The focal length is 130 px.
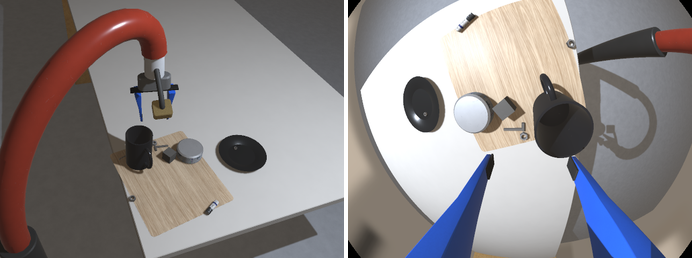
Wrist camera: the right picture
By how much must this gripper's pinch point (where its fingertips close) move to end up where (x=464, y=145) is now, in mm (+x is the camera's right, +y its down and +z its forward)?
(-158, 15, 205)

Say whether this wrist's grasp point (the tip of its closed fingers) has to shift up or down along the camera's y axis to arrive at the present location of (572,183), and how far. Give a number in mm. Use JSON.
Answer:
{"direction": "down", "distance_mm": 138}

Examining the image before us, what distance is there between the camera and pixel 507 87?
248 mm

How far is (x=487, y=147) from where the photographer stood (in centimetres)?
31.0

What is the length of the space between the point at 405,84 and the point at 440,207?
615mm

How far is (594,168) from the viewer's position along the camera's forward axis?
142.2 cm

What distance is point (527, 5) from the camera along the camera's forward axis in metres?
0.172

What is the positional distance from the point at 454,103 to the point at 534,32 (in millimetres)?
235

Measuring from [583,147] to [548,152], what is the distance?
1.98 inches

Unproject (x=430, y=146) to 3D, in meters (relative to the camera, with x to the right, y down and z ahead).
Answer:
(-0.282, 0.053, 0.330)

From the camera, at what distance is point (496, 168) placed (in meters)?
0.337

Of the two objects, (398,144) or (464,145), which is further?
(398,144)

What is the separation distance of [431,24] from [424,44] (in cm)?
5.5

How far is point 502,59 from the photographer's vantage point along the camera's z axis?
22.5 cm

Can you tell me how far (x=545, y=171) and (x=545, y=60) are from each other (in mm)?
270

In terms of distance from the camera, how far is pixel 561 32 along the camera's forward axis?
19.3 centimetres

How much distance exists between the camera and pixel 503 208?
0.420m

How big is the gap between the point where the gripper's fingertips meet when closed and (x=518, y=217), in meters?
0.477

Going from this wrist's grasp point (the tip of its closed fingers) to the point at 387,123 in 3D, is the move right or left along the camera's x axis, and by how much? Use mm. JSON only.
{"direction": "left", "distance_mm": 556}

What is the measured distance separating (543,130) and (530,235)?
65.6 cm

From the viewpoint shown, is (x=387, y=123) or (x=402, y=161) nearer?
(x=387, y=123)

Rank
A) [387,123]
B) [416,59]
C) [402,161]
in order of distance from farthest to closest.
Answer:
[402,161], [387,123], [416,59]

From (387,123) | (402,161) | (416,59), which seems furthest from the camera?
(402,161)

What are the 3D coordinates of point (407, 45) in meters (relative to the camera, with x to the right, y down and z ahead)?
(-0.326, -0.242, 0.206)

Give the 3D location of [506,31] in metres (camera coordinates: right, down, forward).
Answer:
(-0.027, -0.194, 0.201)

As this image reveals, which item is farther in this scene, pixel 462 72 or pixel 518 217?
pixel 518 217

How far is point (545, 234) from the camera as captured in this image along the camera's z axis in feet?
1.716
